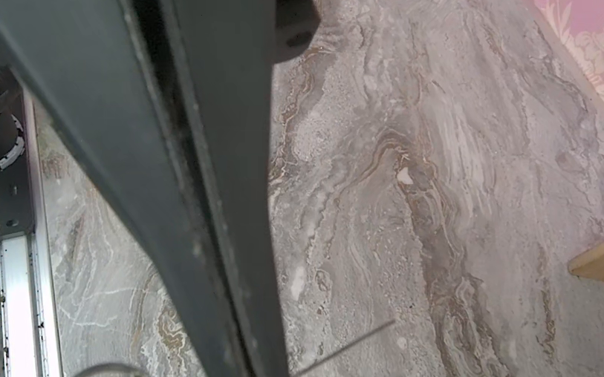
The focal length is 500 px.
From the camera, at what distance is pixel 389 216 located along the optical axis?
565 mm

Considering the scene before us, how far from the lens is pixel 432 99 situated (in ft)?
2.143

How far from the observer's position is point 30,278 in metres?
0.456

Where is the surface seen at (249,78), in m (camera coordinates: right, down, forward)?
(-0.008, -0.017, 0.078)

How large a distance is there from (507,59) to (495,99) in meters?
0.079

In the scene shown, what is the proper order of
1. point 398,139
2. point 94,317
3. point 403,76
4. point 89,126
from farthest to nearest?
1. point 403,76
2. point 398,139
3. point 94,317
4. point 89,126

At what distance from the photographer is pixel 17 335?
434 mm

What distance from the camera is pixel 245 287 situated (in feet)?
0.263

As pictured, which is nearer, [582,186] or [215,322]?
[215,322]

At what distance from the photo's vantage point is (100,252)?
1.573 ft

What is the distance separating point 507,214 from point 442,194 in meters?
0.077

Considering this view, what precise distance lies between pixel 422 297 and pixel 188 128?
48.8 cm

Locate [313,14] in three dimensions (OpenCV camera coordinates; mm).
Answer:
(3, -43, 130)

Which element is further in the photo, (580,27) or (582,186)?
(580,27)

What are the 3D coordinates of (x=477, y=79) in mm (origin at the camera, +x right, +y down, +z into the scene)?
(233, -140, 686)

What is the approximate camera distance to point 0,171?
48.4 centimetres

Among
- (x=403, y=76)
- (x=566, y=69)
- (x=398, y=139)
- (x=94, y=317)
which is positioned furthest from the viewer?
(x=566, y=69)

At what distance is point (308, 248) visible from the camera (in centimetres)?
52.8

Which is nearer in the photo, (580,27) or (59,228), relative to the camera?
(59,228)

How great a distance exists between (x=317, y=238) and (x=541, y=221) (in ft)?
0.883

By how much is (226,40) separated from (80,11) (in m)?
0.021

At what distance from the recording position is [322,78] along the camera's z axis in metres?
0.632

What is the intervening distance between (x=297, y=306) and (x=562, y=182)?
36.7 centimetres
